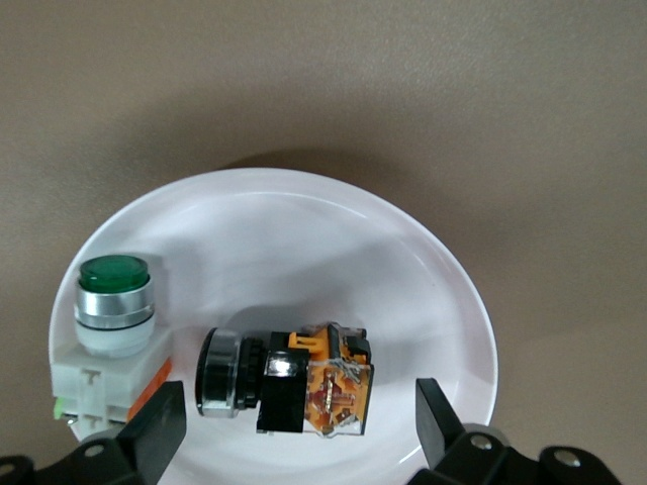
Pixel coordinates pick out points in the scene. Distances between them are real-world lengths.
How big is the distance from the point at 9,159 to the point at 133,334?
89 millimetres

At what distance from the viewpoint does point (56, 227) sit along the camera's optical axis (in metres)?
0.166

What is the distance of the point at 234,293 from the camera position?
171mm

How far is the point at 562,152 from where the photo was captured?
15.0cm

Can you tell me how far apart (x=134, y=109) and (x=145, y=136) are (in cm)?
1.1

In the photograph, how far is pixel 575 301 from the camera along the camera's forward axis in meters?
0.169

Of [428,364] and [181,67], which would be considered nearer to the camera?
[181,67]

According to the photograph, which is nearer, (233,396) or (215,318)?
(233,396)

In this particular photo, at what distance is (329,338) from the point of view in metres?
0.165

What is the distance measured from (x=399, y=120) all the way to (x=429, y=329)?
89 mm

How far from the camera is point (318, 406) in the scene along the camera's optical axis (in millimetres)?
155

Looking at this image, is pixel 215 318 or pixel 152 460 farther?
pixel 215 318

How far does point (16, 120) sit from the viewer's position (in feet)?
0.501

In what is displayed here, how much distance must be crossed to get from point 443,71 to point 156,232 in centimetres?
12.7

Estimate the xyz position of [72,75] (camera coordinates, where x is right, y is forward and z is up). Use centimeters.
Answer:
(-9.6, 14.7, 6.4)

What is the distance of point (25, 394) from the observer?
194 millimetres

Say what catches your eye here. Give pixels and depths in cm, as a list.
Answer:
- orange switch [288,389]: 15.2 cm
- white-and-green switch [109,333]: 14.4 cm

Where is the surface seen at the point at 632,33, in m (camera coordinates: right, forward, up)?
(0.108, 0.136, 0.074)
